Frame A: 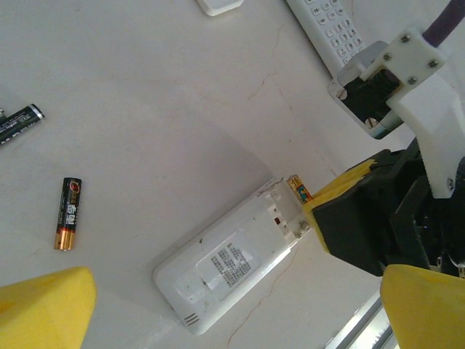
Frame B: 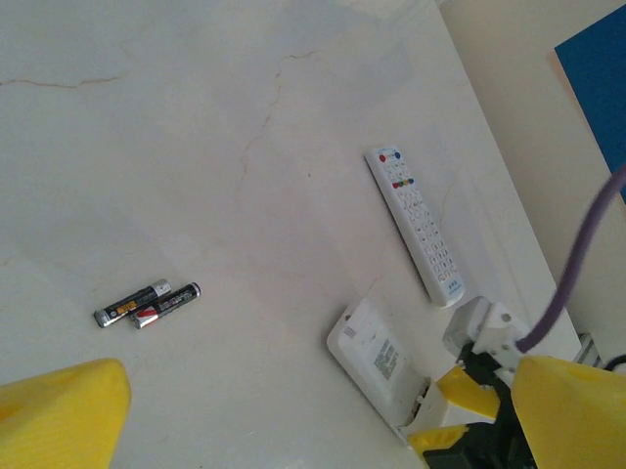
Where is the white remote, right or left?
right
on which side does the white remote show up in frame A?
right
